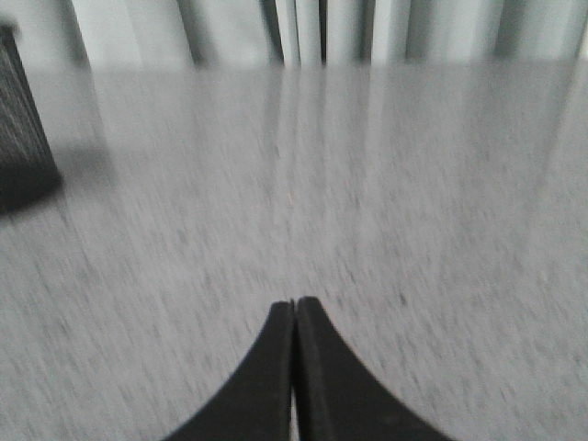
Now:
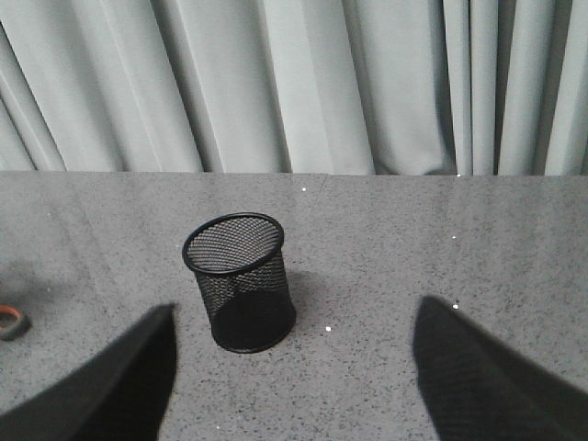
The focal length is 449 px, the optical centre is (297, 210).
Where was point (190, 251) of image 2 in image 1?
out of view
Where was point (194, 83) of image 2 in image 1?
out of view
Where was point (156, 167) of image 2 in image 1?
out of view
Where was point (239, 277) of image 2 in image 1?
out of view
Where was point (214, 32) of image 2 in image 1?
out of view
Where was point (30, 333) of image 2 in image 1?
out of view
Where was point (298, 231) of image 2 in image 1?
[87, 113]
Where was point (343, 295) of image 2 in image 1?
[136, 159]
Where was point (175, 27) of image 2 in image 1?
out of view
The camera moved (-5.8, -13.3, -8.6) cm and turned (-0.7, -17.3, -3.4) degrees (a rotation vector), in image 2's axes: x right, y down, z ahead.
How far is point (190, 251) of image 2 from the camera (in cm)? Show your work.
In image 1: out of view, so can't triangulate
Depth ≈ 39.6 cm
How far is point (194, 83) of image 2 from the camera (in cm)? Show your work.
In image 1: out of view, so can't triangulate
Depth ≈ 68.3 cm
